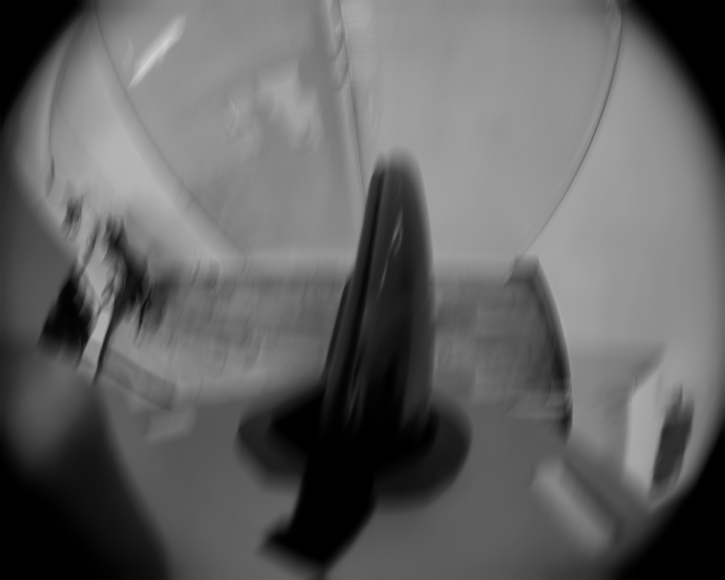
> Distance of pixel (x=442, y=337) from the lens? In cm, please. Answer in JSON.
{"result_cm": 109.8}
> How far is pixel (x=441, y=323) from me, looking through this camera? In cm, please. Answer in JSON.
{"result_cm": 114.5}
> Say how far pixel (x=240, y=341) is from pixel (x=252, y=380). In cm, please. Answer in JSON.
{"result_cm": 33.8}
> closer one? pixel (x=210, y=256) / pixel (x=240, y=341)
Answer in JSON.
{"result": "pixel (x=240, y=341)"}
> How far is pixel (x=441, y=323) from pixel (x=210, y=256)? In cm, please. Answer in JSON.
{"result_cm": 221.8}
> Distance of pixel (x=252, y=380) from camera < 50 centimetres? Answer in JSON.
{"result": false}
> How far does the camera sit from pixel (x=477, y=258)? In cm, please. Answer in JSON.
{"result_cm": 118.0}
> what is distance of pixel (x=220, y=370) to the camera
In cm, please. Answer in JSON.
{"result_cm": 106.7}
